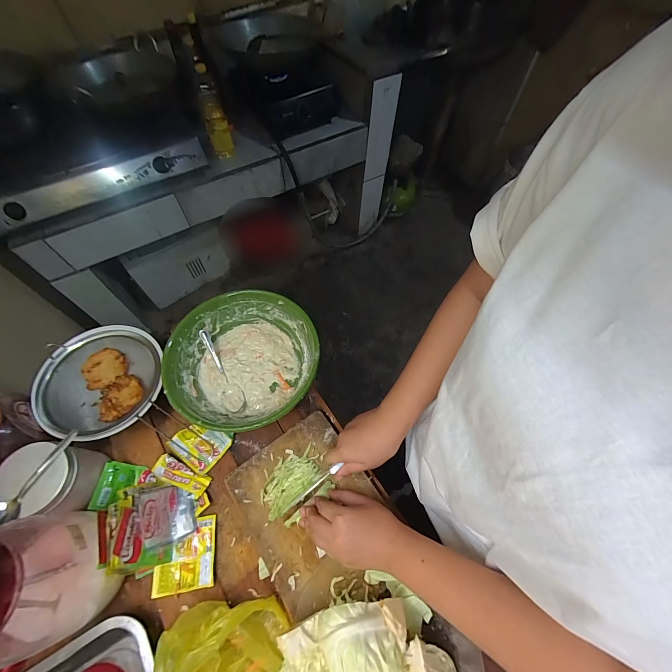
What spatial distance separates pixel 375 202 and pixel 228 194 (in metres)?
0.810

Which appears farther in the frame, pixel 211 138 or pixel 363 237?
pixel 363 237

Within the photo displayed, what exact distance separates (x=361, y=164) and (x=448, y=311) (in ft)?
4.135

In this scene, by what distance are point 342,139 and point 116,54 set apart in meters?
0.740

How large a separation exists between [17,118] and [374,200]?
1.321m

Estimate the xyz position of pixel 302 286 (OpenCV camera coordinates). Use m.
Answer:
(-0.174, -0.260, 1.643)

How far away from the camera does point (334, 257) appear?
176.8 centimetres

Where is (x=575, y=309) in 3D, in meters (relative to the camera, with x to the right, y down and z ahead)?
(0.142, -0.016, 0.186)

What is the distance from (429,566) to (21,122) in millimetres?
1338

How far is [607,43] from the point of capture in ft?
4.002

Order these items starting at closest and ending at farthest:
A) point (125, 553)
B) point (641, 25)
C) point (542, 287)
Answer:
point (542, 287), point (125, 553), point (641, 25)

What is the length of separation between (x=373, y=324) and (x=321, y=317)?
0.807 ft

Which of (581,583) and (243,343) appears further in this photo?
(243,343)

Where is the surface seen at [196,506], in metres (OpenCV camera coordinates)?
(-0.207, 0.252, 0.463)

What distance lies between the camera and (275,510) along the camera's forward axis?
0.446 meters

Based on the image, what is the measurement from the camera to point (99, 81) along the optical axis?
93.9cm

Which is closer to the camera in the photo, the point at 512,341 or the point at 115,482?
the point at 512,341

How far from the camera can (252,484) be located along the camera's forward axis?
0.469 m

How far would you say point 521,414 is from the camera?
0.211 m

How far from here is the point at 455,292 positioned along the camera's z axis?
390 millimetres

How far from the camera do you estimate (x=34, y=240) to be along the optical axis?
904mm

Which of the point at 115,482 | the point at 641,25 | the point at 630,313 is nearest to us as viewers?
the point at 630,313

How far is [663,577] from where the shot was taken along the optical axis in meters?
0.146
